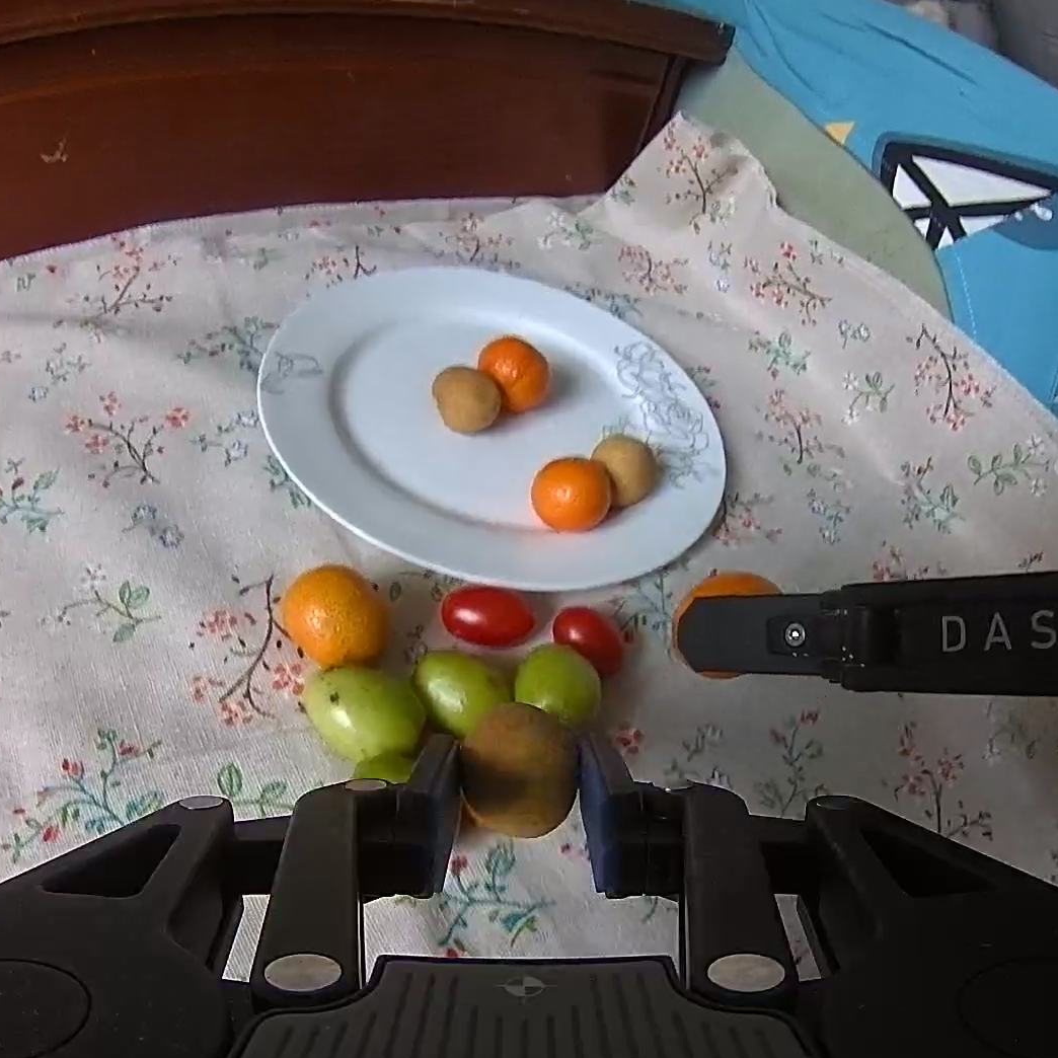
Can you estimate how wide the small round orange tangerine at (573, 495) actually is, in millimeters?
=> I'd put it at 30 millimeters.
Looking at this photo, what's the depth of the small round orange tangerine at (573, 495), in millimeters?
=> Roughly 272 millimeters.
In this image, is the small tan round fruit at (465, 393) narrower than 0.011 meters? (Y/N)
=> N
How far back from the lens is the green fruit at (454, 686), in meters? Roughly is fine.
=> Looks like 0.22 meters.
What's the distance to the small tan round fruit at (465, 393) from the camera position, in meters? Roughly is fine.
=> The camera is 0.30 meters from the small tan round fruit at (465, 393).
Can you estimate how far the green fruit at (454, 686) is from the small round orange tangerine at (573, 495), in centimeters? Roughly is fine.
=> Around 9 centimeters, point to point.
